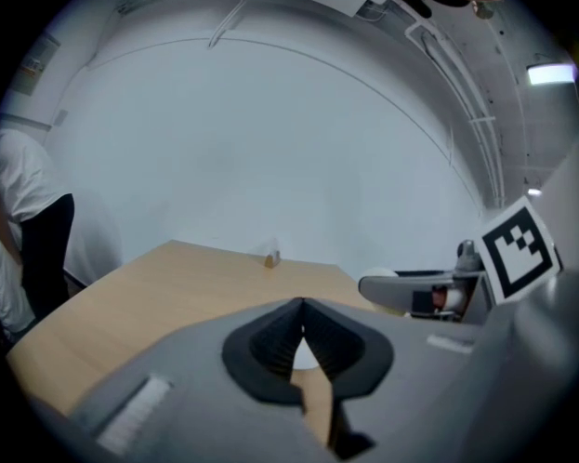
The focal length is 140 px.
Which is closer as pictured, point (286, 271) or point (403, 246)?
point (286, 271)

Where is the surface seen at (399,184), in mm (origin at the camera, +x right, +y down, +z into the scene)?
(773, -333, 807)

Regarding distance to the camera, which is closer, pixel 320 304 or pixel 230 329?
pixel 230 329

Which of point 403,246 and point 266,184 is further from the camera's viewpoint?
point 403,246

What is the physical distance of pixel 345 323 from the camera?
0.07m

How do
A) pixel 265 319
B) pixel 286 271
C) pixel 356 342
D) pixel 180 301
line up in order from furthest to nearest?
1. pixel 286 271
2. pixel 180 301
3. pixel 265 319
4. pixel 356 342

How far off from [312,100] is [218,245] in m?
0.99

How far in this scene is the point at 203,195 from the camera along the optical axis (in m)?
0.64

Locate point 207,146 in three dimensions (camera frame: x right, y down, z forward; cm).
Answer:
(-42.4, -43.6, 60.1)

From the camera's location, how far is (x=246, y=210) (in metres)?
0.69

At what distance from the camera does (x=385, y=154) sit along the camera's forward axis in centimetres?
75.5

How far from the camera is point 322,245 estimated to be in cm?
78.6

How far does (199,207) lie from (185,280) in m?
0.39

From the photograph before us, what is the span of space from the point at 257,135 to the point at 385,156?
81.3 cm

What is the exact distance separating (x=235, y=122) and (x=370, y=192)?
87.7 cm

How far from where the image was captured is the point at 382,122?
0.71m

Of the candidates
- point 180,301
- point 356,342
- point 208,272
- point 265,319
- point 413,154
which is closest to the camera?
point 356,342

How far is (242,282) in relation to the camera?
507 mm

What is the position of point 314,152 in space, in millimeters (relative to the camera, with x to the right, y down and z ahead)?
(134, -428, 695)

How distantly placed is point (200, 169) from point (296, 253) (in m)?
0.68

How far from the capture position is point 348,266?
2.744 feet

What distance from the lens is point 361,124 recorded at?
0.70 metres

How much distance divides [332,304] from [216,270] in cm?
56.6
